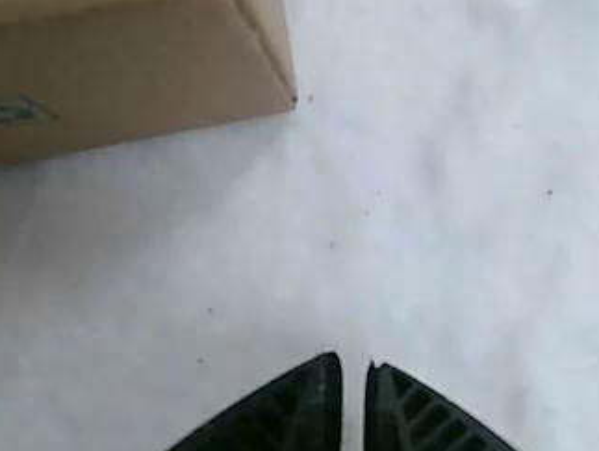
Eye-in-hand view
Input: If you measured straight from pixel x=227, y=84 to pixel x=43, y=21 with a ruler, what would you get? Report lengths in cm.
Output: 4.4
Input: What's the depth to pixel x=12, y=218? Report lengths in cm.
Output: 18.0
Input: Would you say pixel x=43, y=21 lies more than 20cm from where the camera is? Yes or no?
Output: No.
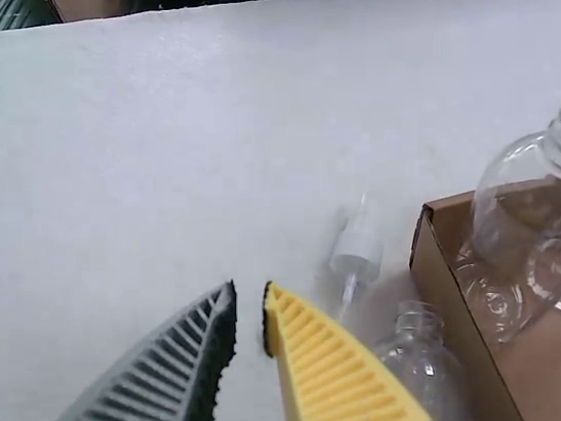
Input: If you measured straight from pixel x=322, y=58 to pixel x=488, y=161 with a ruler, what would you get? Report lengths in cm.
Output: 14.1
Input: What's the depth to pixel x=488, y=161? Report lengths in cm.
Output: 25.7
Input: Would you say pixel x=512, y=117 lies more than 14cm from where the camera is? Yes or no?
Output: Yes.
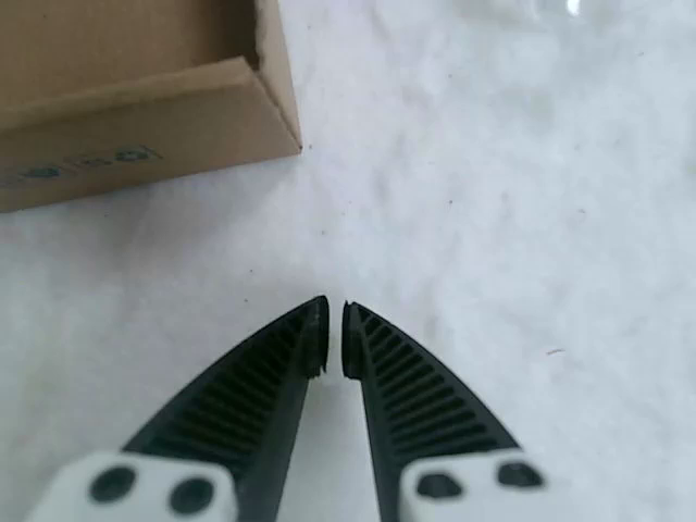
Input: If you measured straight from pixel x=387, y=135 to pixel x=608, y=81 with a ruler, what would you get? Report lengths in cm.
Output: 7.7
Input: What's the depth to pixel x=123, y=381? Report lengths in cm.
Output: 16.6
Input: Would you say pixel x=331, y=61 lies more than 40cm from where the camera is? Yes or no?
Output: No.
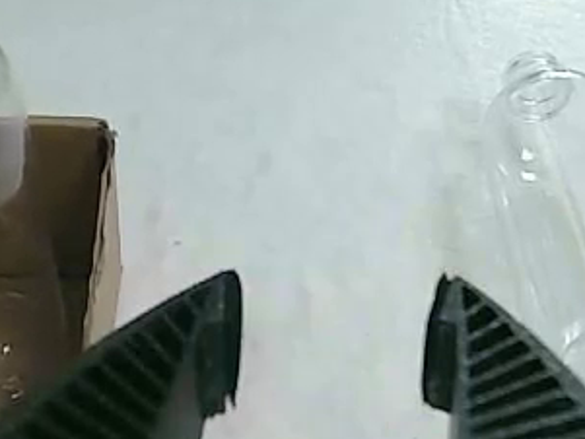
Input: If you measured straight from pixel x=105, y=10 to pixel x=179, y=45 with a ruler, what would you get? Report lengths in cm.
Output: 3.6
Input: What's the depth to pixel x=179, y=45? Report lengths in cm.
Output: 32.3
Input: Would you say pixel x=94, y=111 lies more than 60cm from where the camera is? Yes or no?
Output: No.
